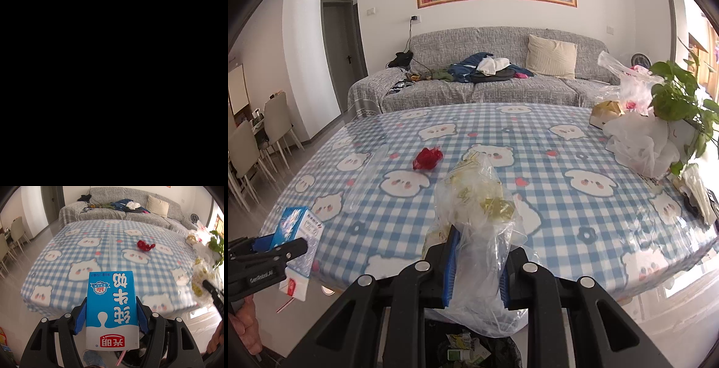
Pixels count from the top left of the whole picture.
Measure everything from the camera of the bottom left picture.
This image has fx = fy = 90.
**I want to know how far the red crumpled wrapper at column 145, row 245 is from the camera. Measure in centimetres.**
about 28.9 centimetres

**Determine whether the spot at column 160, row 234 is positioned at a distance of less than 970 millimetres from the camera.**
yes

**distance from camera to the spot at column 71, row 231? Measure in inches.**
about 16.5 inches

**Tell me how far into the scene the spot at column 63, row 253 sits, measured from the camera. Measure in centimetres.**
about 29.9 centimetres

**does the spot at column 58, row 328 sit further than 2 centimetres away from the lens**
yes

